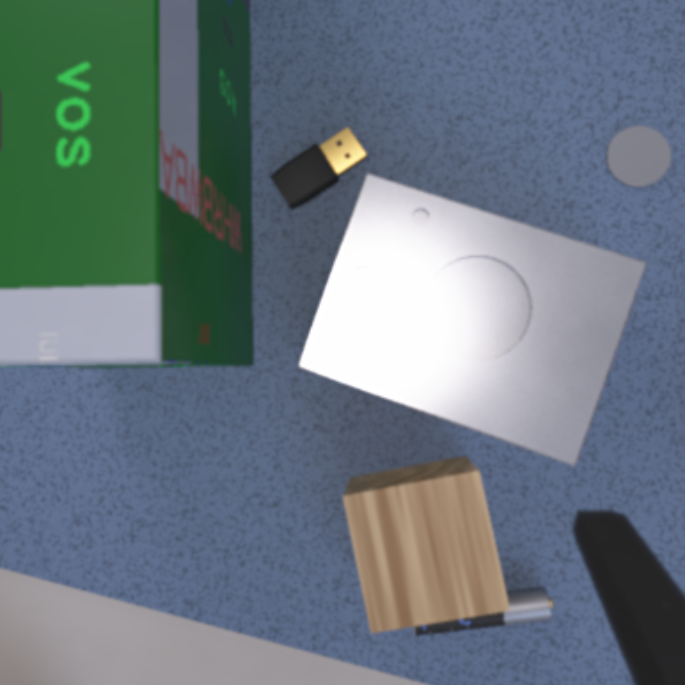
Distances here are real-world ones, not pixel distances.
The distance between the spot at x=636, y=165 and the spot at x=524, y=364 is 8.7 centimetres.
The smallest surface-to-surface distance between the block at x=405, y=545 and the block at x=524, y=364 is 1.0 centimetres.
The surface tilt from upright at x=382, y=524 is 90°.
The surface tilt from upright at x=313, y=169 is 90°.
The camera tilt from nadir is 4°.
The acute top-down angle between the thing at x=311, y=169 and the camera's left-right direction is 33°.
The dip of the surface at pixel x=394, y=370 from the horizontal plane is 0°.
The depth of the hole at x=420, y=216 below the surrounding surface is 0.3 centimetres.
